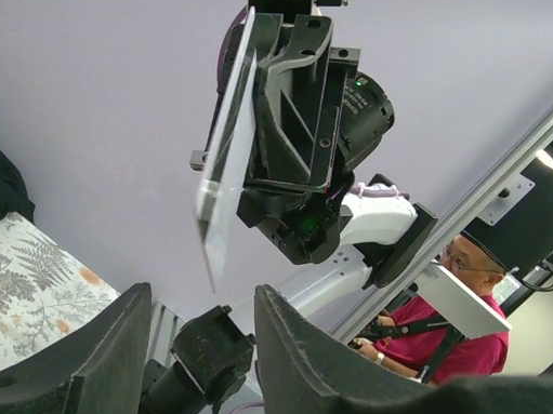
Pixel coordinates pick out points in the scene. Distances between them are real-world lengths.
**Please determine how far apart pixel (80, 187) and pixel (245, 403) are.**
Around 46.3 centimetres

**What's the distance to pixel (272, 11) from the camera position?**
Around 30.7 centimetres

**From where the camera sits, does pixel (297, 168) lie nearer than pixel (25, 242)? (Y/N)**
Y

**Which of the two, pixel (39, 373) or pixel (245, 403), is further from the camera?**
Pixel (245, 403)

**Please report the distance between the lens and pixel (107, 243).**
Around 80.7 centimetres

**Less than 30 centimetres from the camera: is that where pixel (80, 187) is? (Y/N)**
N

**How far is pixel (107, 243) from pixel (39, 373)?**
Around 78.3 centimetres

